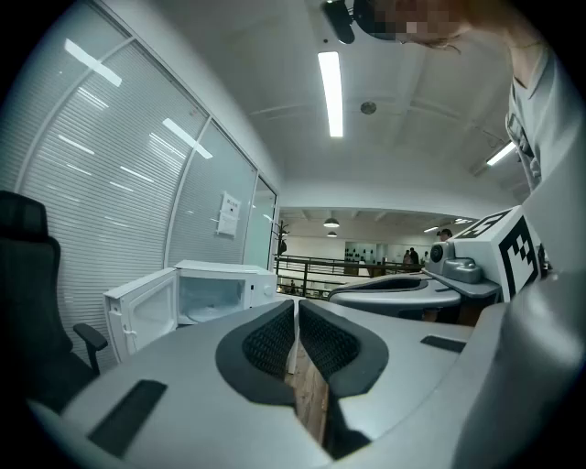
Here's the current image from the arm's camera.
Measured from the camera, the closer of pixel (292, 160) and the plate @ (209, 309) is the plate @ (209, 309).
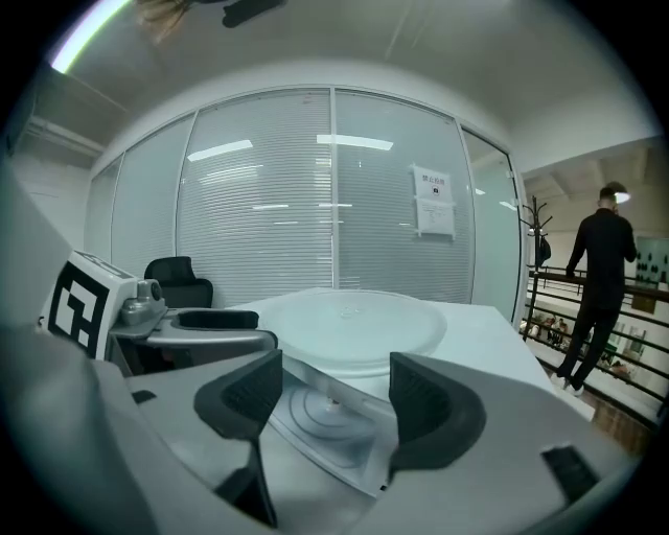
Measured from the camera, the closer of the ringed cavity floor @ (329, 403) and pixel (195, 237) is the ringed cavity floor @ (329, 403).
